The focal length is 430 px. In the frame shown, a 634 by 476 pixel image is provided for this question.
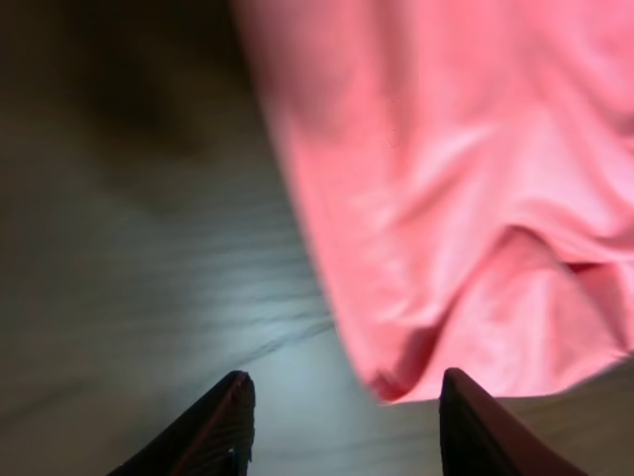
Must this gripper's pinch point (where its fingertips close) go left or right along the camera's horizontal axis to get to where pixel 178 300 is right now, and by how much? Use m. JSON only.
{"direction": "left", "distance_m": 0.057}

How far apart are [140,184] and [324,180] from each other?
0.066m

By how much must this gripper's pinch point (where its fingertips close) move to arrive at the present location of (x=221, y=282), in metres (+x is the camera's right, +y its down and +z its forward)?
(-0.041, -0.017, 0.075)

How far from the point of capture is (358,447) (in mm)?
214

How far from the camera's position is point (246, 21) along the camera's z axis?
144mm

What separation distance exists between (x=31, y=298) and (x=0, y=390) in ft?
0.128

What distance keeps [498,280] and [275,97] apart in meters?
0.124

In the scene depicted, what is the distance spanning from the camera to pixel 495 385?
20.4 cm

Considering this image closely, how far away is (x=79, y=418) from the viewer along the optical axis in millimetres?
173

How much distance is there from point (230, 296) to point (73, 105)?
0.085 m

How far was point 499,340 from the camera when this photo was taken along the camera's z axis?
192 millimetres

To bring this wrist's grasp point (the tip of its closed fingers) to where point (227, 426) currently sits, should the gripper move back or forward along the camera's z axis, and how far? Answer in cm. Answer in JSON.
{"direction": "back", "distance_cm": 1.9}

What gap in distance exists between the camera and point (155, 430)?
0.183 metres

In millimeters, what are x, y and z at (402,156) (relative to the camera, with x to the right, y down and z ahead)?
(34, -33, 171)

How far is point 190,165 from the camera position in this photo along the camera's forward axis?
15.4cm

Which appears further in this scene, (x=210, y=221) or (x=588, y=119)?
(x=588, y=119)

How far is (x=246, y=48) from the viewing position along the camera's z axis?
0.481 ft

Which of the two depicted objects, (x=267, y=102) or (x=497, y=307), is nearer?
(x=267, y=102)

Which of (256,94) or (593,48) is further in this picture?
(593,48)

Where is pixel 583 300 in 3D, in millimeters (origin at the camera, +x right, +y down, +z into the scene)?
(122, 29, 189)

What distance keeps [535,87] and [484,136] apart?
0.030 m

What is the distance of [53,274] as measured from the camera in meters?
0.154

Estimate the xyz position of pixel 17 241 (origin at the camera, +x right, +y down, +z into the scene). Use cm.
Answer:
(-10.1, 0.1, 14.8)

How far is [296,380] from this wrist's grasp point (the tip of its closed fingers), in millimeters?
103

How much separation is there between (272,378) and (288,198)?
0.081 m
